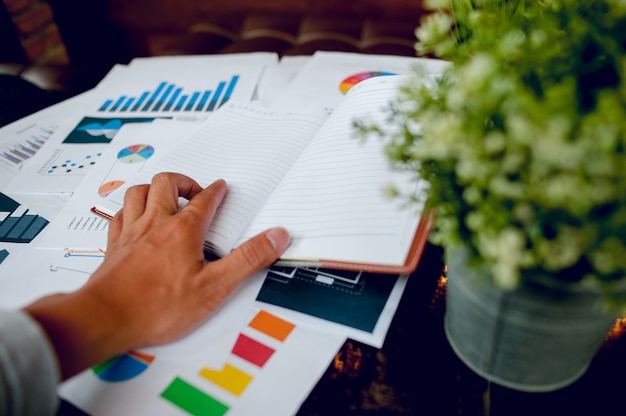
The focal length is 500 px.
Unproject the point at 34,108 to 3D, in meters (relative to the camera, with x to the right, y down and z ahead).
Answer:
(-0.60, -0.21, 1.07)

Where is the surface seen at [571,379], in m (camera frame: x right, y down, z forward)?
(0.24, 0.16, 0.47)

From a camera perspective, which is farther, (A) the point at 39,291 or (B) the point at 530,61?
(A) the point at 39,291

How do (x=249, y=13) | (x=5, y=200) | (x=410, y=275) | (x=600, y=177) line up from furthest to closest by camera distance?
(x=249, y=13), (x=5, y=200), (x=410, y=275), (x=600, y=177)

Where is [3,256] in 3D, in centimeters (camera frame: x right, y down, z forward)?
(-42, 7, 67)

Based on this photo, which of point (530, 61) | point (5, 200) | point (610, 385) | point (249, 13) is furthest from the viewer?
point (249, 13)

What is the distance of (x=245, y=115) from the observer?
0.85 m

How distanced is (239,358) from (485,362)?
239 mm

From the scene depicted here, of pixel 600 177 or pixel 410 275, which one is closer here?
pixel 600 177

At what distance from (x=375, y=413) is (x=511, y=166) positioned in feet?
0.95

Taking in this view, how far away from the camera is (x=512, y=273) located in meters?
0.30

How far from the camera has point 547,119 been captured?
0.28 m

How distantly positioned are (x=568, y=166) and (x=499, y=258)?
68 millimetres

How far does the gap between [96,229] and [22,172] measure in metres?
0.26

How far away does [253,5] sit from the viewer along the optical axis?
5.38 feet

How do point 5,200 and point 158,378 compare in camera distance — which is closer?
point 158,378

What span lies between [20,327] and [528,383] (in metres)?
0.45

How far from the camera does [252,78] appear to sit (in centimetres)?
104

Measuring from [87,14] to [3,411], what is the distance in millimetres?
1719

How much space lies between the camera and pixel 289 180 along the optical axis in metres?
0.65

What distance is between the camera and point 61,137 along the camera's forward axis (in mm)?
930

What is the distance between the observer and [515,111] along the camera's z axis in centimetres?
31

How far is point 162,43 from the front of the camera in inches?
70.9
